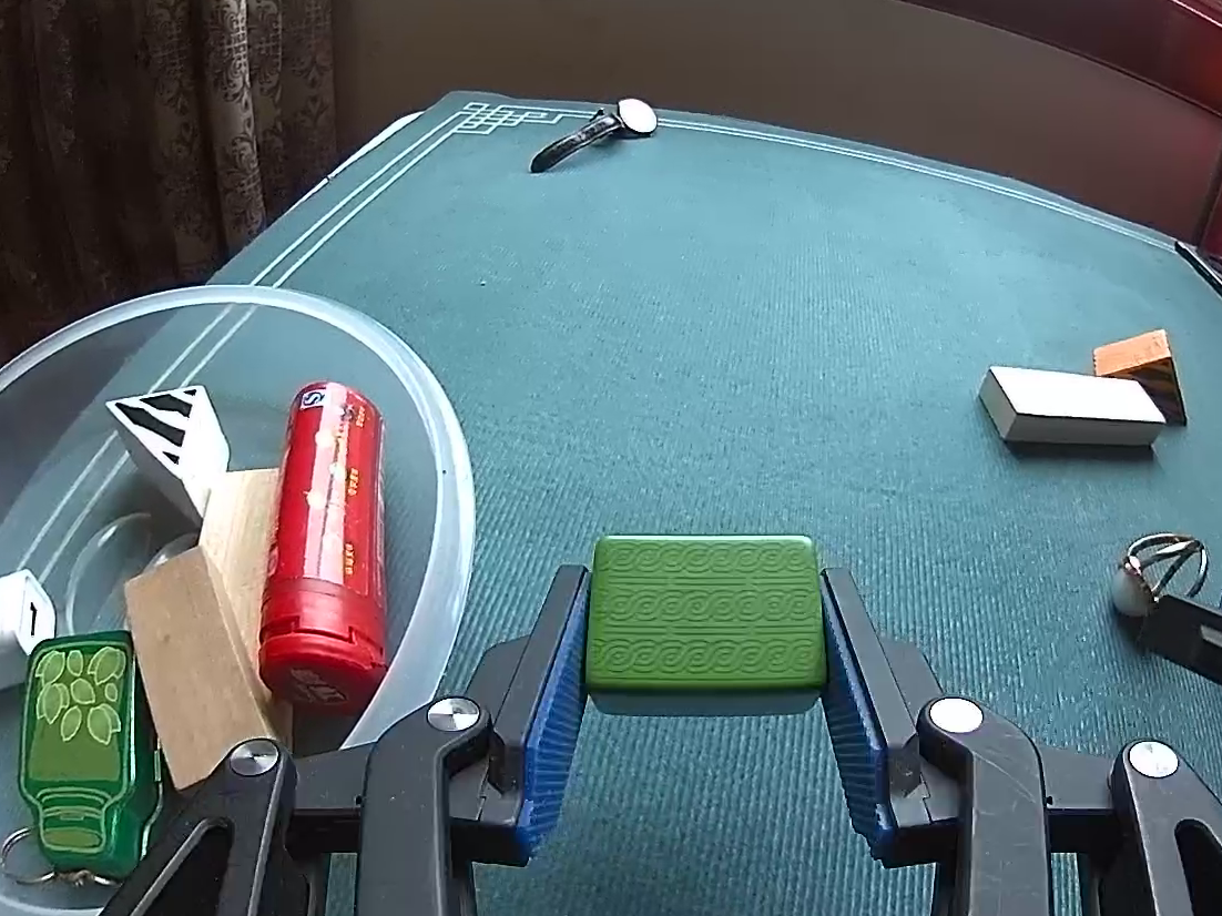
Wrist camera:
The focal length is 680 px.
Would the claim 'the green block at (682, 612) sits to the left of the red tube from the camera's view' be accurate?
No.
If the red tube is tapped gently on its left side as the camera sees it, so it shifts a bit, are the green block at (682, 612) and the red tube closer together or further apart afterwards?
Closer together.
